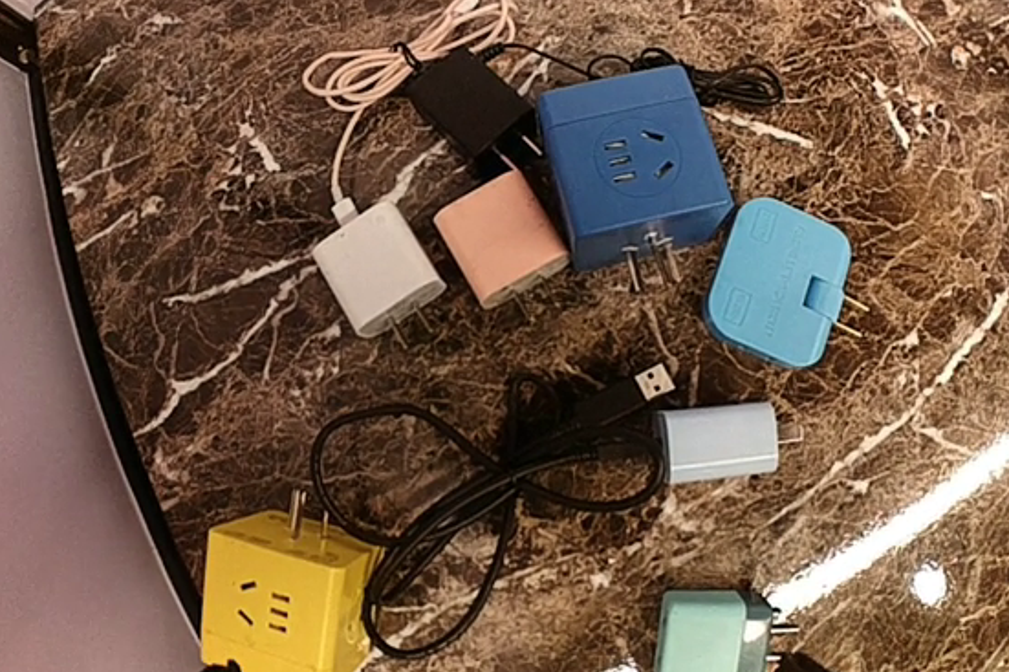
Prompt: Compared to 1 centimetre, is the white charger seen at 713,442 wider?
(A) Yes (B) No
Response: A

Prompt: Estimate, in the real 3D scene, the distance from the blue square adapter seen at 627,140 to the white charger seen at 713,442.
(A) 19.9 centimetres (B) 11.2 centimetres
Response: B

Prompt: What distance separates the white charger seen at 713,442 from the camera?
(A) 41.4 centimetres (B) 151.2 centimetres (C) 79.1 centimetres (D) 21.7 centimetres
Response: D

